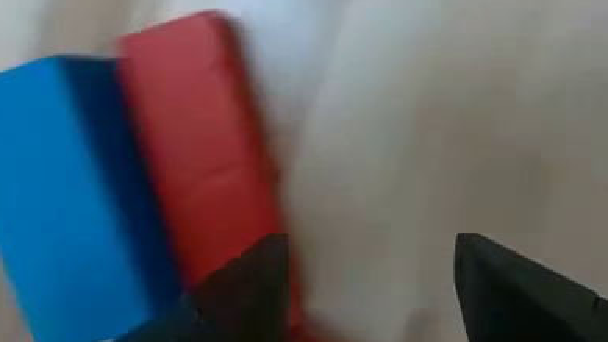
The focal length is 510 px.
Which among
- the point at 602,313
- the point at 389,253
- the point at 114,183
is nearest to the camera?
the point at 602,313

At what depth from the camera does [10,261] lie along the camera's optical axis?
4.19 inches

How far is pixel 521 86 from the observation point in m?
0.12

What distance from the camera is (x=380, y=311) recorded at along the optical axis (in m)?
0.13

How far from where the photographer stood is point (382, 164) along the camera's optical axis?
0.12m

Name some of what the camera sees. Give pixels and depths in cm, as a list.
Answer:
- blue block (52, 197): 10.3 cm
- red block (199, 141): 11.4 cm

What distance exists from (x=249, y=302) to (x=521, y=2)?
0.09m

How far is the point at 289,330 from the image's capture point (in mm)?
132

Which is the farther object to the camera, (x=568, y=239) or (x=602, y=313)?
(x=568, y=239)

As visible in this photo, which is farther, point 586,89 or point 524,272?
point 586,89

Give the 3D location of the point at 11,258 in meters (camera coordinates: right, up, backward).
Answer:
(-0.061, -0.018, -0.106)

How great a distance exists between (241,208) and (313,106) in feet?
0.10

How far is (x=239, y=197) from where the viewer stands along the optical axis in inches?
4.51

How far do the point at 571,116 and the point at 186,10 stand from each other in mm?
95

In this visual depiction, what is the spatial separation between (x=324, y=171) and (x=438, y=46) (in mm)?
41

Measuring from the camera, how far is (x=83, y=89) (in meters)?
0.10

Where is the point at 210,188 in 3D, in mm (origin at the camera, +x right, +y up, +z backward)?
(-21, -4, -115)

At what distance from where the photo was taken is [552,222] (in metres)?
0.12
